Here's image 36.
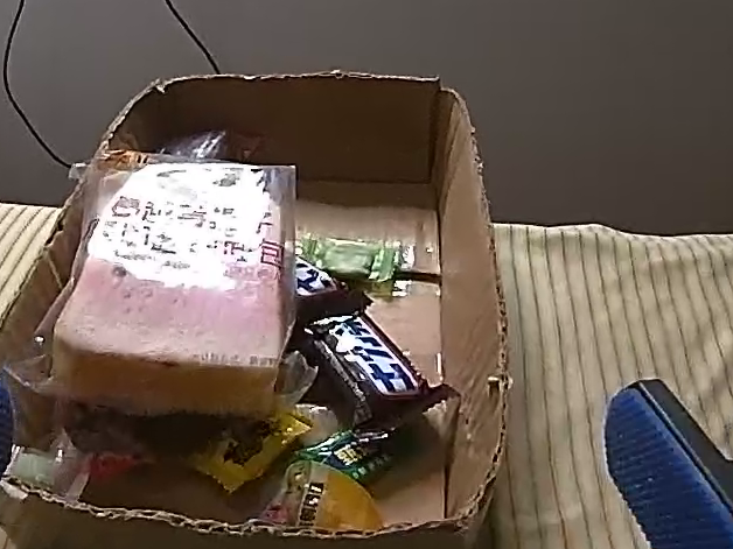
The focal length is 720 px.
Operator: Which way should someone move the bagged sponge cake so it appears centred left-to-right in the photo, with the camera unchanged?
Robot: right
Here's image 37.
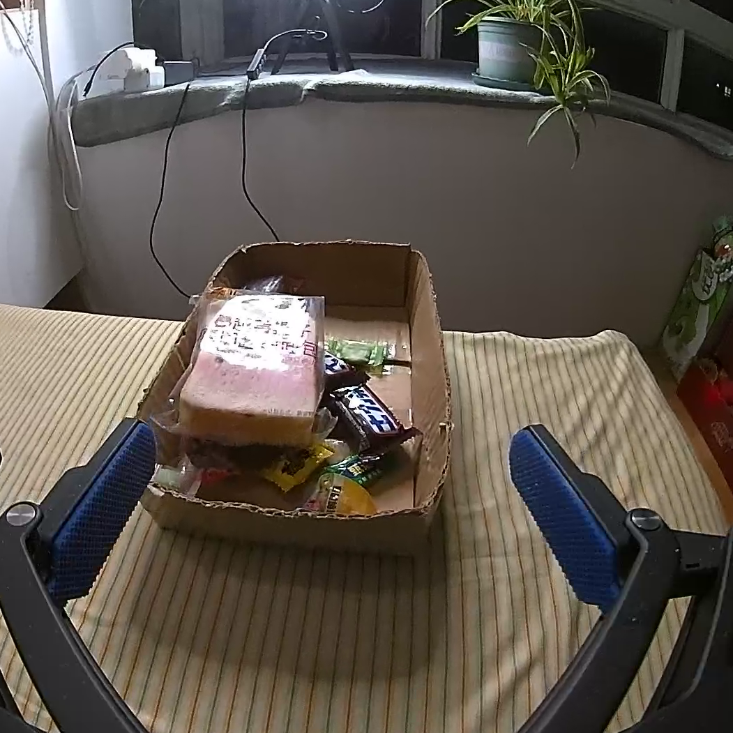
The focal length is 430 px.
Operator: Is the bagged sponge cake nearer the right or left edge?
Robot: left
